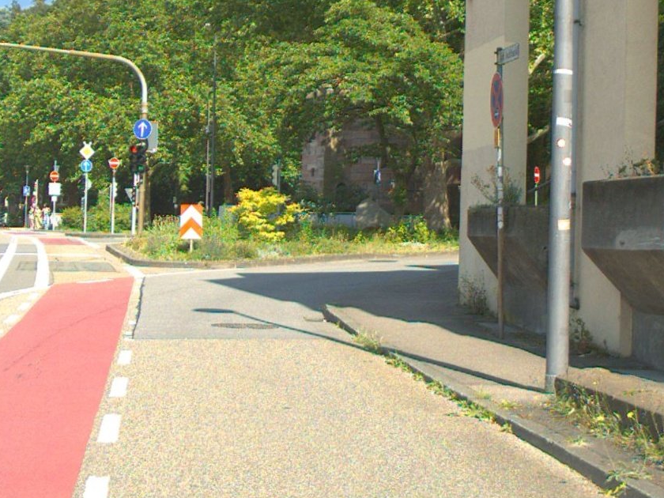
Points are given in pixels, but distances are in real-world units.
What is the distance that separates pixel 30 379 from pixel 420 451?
4.20m

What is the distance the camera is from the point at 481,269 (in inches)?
674

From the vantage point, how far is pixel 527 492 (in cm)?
700

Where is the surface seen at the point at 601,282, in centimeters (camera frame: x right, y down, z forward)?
(278, 33, 1337)

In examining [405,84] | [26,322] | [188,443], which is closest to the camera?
[188,443]

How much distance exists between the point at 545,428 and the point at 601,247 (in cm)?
391

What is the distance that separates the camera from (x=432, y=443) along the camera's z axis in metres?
8.38

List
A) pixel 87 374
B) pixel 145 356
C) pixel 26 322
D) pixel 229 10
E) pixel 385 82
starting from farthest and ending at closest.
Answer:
pixel 229 10, pixel 385 82, pixel 26 322, pixel 145 356, pixel 87 374

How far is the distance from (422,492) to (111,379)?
468 centimetres

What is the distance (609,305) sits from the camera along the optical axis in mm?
13188

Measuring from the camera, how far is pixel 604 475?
24.2 ft

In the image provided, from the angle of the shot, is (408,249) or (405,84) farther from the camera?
(405,84)

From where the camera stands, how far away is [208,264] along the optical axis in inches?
1133

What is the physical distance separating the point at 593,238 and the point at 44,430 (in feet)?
20.0

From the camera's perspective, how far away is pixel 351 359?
1288 centimetres

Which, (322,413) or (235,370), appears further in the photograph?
(235,370)

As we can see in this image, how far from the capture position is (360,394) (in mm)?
10438

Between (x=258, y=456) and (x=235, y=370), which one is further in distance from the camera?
(x=235, y=370)

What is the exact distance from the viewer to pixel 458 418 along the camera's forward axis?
9.46m

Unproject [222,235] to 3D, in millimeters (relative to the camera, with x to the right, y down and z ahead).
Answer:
(-2826, -335, 32730)

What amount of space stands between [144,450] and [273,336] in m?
7.01

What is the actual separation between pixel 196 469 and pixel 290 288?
15.5 metres

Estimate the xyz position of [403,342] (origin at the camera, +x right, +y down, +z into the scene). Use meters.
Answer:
(0.77, 0.96, 13.91)
